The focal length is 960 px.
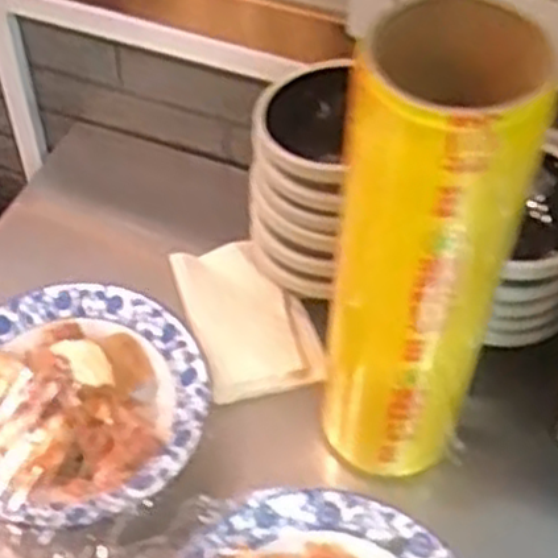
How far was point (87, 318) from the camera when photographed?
0.633 m

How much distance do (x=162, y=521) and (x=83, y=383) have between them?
0.097m

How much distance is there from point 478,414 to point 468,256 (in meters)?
0.259

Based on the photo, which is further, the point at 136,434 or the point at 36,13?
the point at 36,13

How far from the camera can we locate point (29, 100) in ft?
2.641

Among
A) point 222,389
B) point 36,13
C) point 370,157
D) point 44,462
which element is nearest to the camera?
point 370,157

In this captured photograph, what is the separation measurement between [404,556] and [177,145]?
1.282ft

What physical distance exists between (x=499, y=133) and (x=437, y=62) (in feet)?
0.204

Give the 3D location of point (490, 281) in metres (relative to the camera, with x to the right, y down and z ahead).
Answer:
(0.101, 0.001, 0.468)

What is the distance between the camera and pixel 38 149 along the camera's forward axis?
2.808 ft

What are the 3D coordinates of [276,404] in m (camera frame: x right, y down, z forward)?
(-0.002, 0.084, 0.650)

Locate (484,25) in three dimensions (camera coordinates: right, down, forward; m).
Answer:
(0.088, -0.108, 0.413)

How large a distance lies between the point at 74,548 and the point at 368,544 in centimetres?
16.5

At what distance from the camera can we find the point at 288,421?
657mm

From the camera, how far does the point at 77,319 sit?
0.633 meters

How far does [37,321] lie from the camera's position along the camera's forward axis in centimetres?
63.1

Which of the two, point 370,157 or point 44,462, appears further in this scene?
point 44,462

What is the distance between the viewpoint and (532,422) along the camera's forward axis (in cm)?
66.8

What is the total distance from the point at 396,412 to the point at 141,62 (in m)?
0.347

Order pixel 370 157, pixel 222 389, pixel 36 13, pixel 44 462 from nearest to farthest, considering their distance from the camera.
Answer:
pixel 370 157, pixel 44 462, pixel 222 389, pixel 36 13

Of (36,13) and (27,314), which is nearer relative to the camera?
(27,314)

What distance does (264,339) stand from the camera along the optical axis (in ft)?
2.164

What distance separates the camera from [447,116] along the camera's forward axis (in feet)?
1.213
